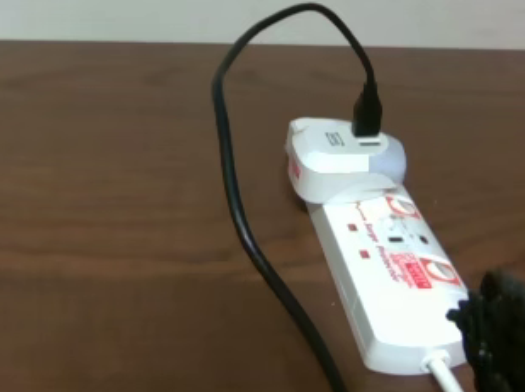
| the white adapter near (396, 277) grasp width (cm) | 6.2 |
